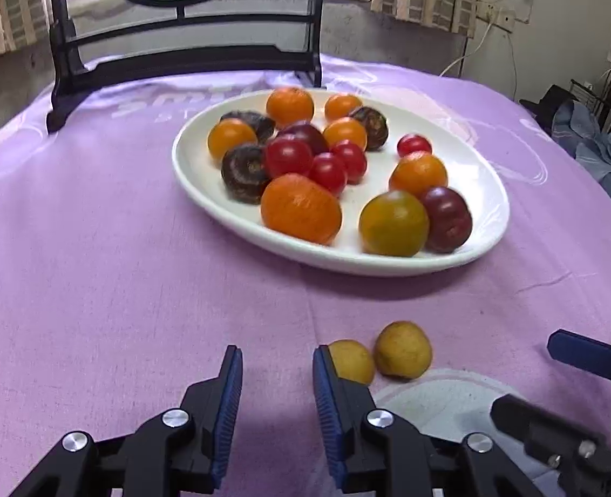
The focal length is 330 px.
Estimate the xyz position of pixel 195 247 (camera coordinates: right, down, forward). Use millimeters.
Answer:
(-65, -1, 190)

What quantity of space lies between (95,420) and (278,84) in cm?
42.4

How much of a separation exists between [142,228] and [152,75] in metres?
0.295

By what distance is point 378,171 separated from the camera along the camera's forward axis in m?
0.266

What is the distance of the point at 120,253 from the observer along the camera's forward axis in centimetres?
18.0

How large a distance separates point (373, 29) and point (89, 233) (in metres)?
1.056

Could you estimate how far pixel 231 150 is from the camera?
8.19 inches

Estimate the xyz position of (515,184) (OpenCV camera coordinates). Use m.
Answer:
(0.224, -0.071, 0.298)

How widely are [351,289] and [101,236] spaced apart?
0.528 ft

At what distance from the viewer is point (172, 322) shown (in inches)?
6.01

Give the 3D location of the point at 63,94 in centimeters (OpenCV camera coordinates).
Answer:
(-31.5, -21.7, 32.3)

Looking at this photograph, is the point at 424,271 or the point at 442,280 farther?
the point at 442,280

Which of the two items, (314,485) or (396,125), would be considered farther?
(396,125)

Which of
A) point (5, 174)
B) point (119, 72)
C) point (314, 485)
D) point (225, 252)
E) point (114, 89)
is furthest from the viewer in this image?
point (114, 89)

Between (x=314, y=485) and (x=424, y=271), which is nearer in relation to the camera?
(x=314, y=485)

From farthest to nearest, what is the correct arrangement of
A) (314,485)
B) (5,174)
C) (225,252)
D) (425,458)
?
(5,174) → (225,252) → (314,485) → (425,458)

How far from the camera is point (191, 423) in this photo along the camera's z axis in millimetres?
71

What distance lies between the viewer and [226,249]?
192 millimetres

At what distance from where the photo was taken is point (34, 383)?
0.113 m

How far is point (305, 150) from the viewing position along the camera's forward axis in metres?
0.197

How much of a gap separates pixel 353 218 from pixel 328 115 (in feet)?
0.465

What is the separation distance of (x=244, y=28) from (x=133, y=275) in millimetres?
971

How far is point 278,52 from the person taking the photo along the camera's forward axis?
38.3 centimetres
